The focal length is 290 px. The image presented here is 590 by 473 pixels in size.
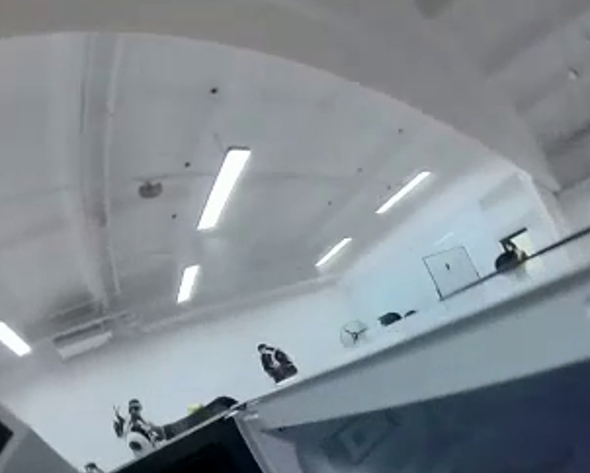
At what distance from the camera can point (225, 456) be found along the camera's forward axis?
0.239 m

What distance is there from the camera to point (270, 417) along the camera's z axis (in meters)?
0.222

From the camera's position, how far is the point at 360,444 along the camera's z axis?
32.0cm

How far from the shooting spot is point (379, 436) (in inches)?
13.09

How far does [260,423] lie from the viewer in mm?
236
